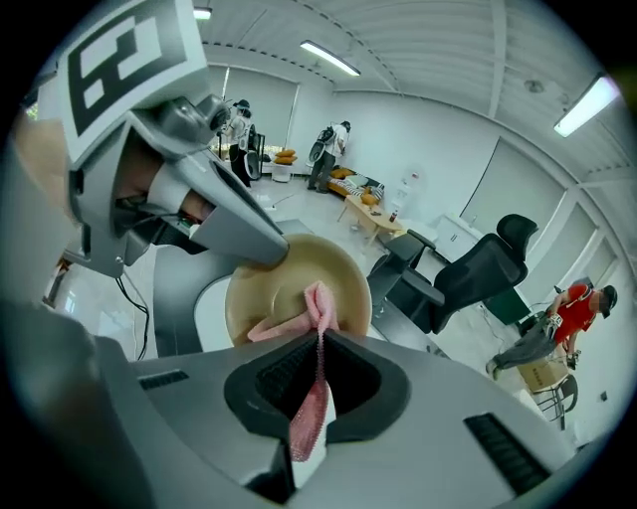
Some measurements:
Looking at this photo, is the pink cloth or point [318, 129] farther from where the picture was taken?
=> point [318, 129]
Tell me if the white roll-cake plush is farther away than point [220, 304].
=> No white roll-cake plush in this image
